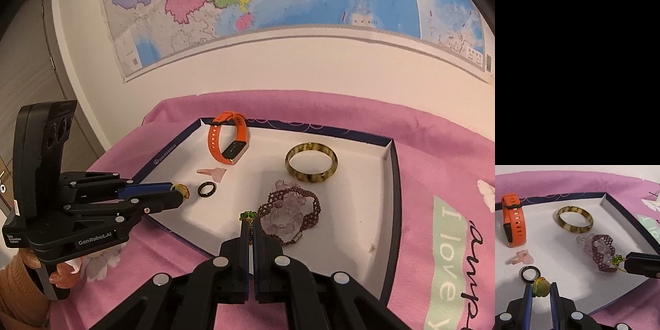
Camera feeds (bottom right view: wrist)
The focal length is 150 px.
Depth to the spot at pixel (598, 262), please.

~0.183m

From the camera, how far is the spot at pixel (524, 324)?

~0.071m

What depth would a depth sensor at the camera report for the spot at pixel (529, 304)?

~0.091m

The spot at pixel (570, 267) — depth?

~0.183m

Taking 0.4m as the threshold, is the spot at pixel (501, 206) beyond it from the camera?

no

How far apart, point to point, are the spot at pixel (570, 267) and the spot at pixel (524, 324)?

~0.115m

